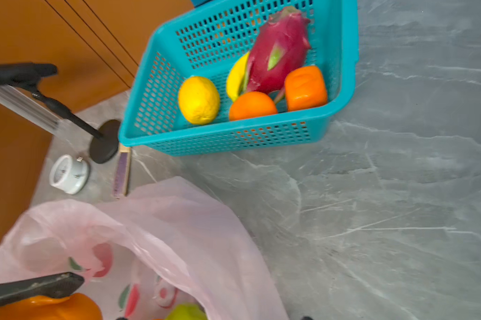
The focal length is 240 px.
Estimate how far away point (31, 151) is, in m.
0.750
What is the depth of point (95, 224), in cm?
21.2
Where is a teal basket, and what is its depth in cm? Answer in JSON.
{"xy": [196, 45], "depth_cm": 48.4}
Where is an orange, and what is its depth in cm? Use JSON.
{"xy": [255, 105], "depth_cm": 35.2}
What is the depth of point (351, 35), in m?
0.265
